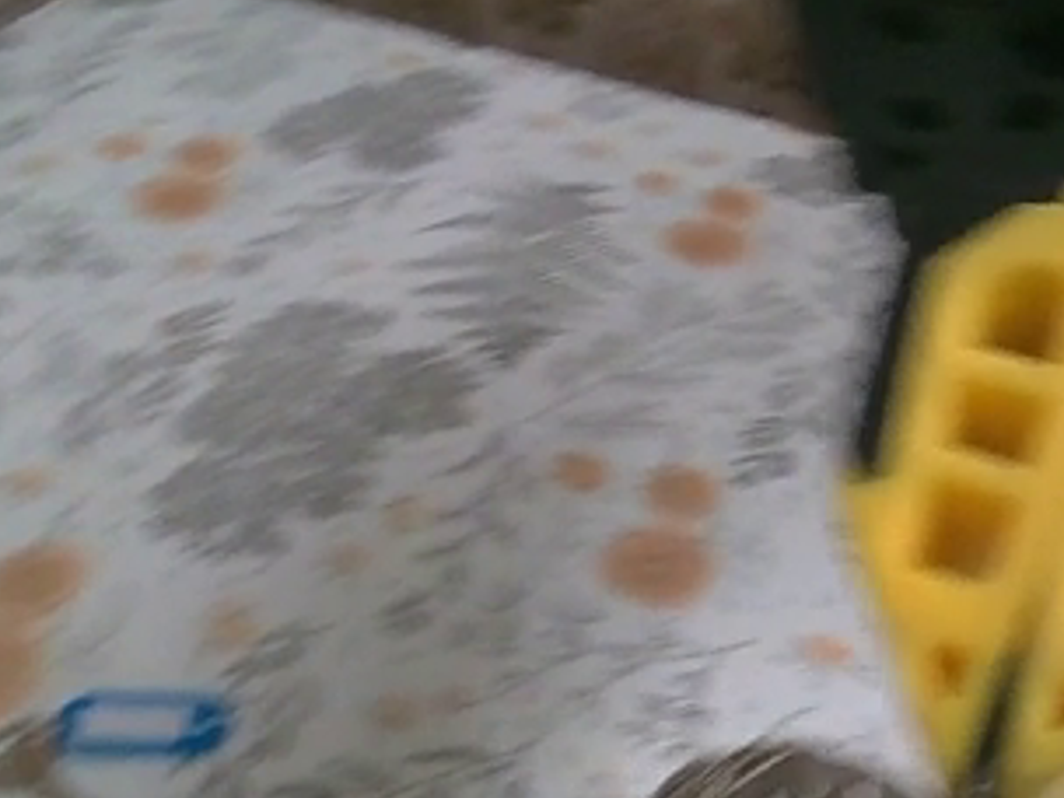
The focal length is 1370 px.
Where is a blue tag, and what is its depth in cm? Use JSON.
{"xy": [110, 719], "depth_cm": 40.1}
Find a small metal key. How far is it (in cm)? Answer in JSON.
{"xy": [8, 761], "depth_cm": 38.8}
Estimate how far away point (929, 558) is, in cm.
14.8
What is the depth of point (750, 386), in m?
0.56
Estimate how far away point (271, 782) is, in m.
0.39
